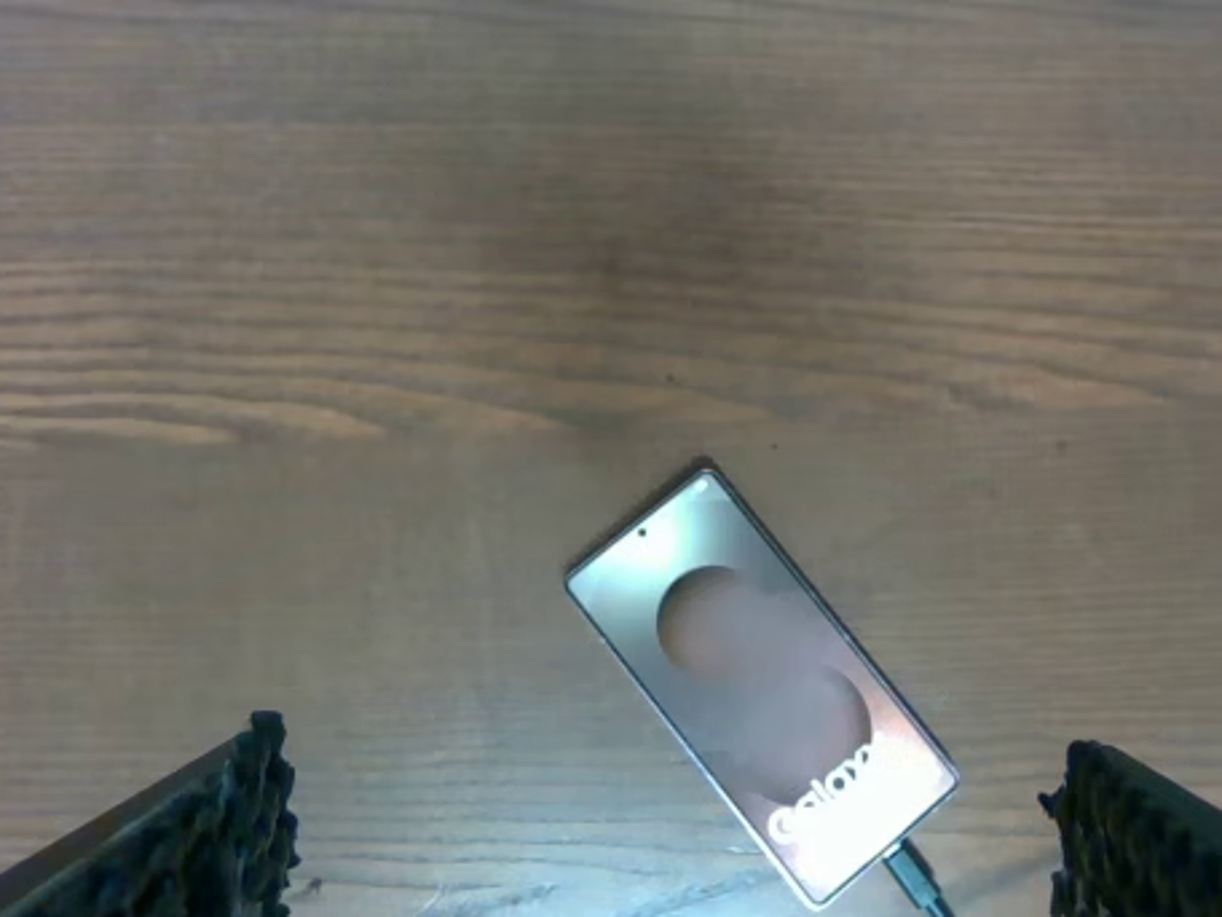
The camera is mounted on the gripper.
Operator: In the real world, how wide is the phone, in millimeters? Tell me briefly.
Robot: The phone: about 78 millimeters.
Operator: The phone: how long, in millimeters? Tell me briefly.
Robot: around 164 millimeters
